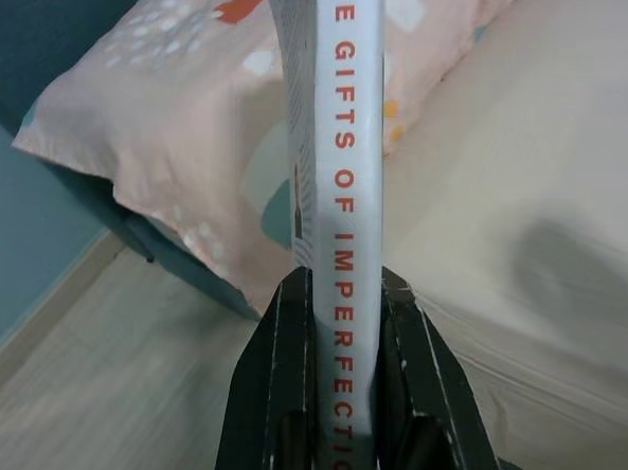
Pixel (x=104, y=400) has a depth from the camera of 76.0 cm.
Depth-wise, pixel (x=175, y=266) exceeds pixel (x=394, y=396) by 72.5 cm.
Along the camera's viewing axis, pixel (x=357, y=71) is 7.4 cm out.
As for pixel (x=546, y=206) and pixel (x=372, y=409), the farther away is pixel (x=546, y=206).
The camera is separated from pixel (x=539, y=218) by 33.5 cm.
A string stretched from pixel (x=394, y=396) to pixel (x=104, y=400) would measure 83.3 cm.
